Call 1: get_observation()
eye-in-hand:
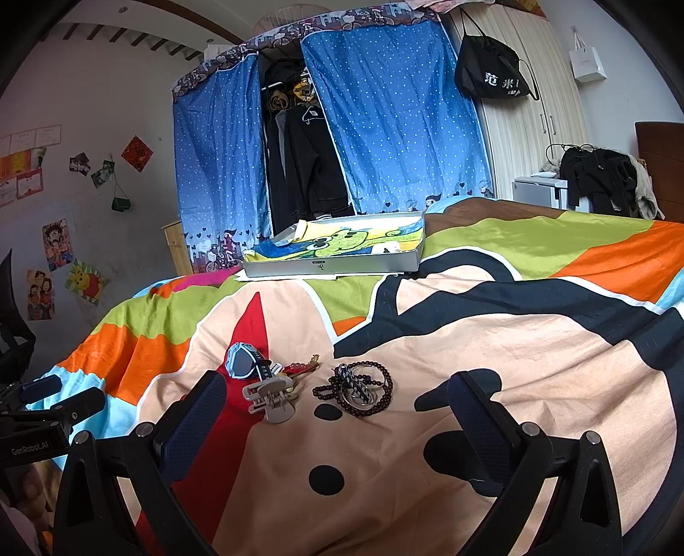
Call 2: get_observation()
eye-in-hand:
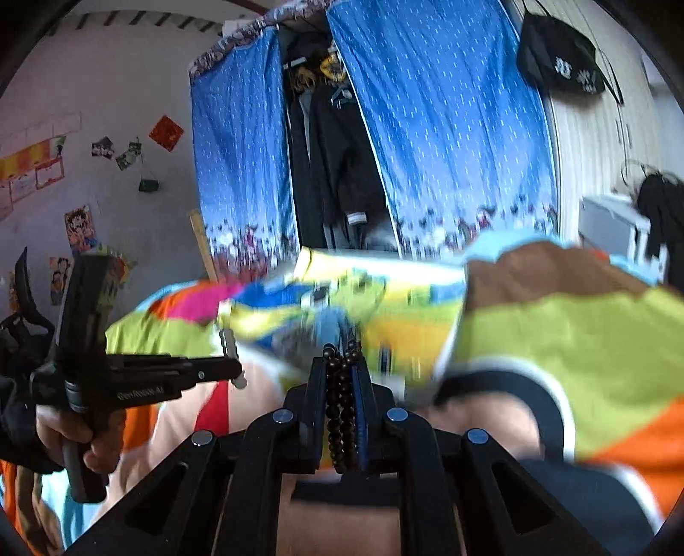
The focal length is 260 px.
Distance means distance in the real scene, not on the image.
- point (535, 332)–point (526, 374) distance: 63 mm.
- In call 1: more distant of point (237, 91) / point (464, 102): Point (237, 91).
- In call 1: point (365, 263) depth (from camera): 418 mm.
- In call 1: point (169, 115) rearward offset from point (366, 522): 1961 mm.
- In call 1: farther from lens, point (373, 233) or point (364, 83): Point (364, 83).
